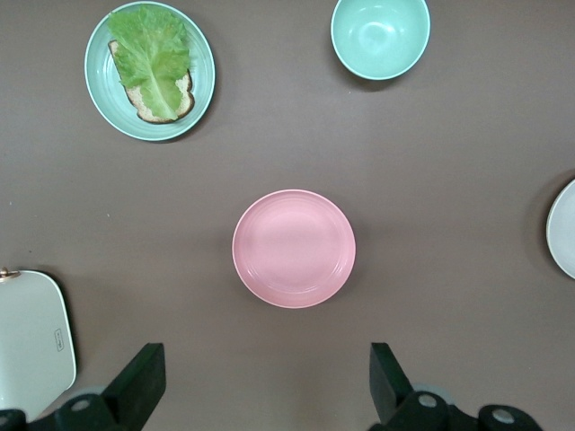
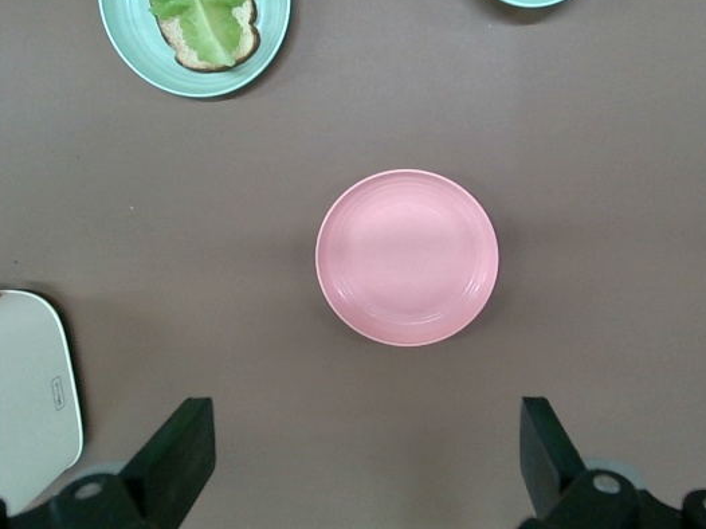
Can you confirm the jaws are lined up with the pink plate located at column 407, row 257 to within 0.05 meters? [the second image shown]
Yes.
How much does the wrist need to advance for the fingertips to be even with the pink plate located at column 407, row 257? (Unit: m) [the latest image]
Roughly 0.422 meters.
